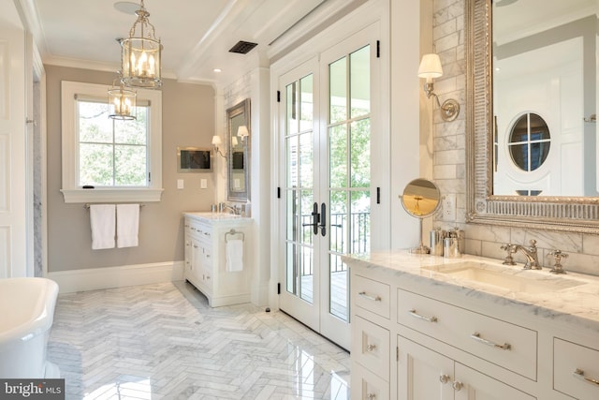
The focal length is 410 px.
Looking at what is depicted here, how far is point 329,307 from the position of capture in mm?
3193

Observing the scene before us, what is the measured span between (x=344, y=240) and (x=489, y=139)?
1303 mm

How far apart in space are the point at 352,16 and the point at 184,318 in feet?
9.59

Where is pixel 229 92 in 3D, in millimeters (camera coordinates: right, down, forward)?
(-880, -1359, 5160)

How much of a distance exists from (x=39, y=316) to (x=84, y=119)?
3406 millimetres

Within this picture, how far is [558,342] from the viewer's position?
3.76 ft

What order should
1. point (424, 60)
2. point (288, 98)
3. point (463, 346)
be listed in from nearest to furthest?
1. point (463, 346)
2. point (424, 60)
3. point (288, 98)

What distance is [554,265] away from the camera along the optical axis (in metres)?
1.69

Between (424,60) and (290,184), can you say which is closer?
(424,60)

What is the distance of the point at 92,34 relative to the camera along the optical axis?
3908 millimetres

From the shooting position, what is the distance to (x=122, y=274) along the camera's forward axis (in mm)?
4941

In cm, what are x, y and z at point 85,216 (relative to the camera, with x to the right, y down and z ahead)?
(-249, 20, 475)

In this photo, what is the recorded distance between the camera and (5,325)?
248 centimetres

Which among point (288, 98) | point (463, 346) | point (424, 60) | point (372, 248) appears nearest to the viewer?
point (463, 346)

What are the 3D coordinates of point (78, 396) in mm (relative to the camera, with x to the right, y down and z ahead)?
(-1280, 1136, 2363)

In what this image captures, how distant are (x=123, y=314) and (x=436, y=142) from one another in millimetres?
3270

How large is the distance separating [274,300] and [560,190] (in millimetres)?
2839

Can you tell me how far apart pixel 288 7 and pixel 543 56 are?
1.93 m

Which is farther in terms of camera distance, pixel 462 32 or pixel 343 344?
pixel 343 344

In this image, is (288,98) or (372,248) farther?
(288,98)

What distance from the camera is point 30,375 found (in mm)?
1954

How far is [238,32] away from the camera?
3533 mm

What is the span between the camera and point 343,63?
2973mm
